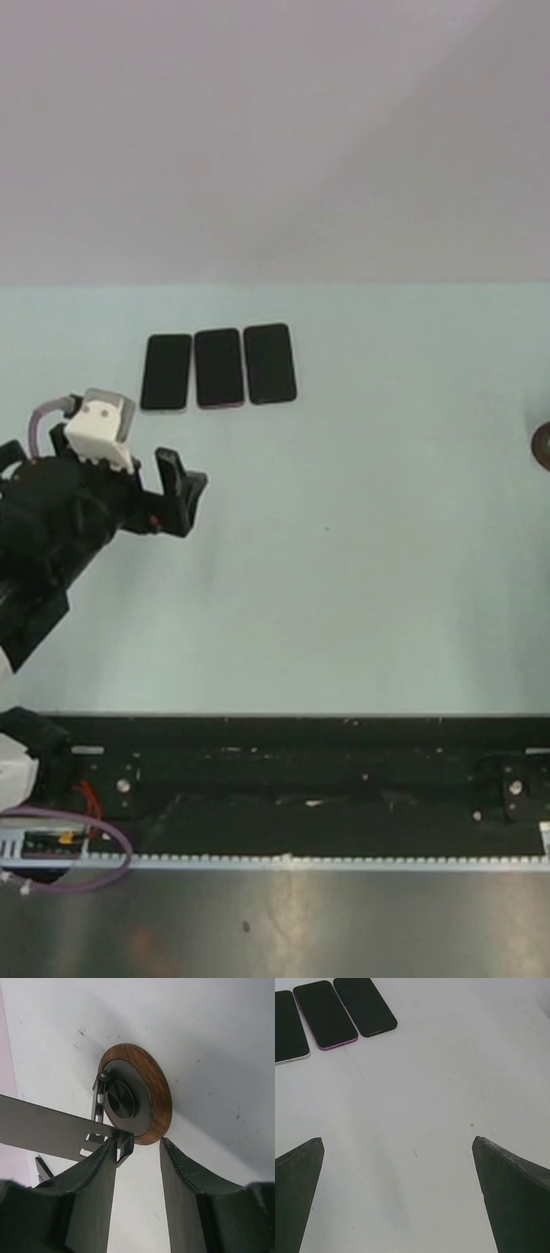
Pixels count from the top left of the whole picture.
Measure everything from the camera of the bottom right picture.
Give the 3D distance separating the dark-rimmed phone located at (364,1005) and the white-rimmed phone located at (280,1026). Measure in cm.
About 15.2 cm, straight-line.
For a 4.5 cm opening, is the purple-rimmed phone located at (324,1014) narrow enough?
no
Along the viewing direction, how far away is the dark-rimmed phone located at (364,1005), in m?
Looks like 0.473 m.
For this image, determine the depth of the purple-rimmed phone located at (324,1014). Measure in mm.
About 446 mm from the camera.
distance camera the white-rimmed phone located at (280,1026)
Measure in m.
0.420 m from the camera.
